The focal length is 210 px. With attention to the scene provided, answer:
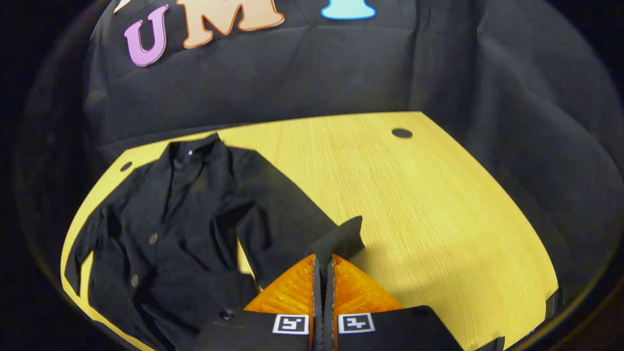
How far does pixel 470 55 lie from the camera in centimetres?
46.1

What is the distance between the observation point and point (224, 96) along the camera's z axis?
2.078 ft

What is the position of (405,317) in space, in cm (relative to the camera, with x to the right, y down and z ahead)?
(3.7, 6.4, 6.0)

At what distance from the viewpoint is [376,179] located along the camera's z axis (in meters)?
0.36

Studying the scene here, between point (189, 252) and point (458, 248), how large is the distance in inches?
15.02

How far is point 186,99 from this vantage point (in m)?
0.63

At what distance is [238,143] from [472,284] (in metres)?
0.57

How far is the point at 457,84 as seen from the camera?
21.21 inches

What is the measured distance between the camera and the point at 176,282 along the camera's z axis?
0.20m

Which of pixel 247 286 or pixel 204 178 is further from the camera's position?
pixel 204 178

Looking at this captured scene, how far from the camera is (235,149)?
447mm

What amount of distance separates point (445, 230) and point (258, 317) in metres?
0.29

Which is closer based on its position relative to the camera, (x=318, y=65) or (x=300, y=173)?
(x=300, y=173)

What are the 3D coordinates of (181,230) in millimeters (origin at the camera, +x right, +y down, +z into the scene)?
(-204, 93, 274)

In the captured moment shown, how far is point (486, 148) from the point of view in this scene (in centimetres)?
59.6

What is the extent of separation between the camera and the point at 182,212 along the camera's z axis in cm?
30.6

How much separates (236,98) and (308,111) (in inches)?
9.71

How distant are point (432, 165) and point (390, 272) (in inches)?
10.56

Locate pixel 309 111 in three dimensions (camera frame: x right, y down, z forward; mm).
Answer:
(-8, -237, 659)

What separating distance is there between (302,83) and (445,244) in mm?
606

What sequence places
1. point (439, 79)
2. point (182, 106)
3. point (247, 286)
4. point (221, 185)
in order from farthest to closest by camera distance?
point (182, 106), point (439, 79), point (221, 185), point (247, 286)

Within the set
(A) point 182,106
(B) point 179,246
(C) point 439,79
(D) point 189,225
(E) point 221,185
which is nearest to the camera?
(B) point 179,246

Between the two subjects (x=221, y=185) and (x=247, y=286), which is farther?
(x=221, y=185)
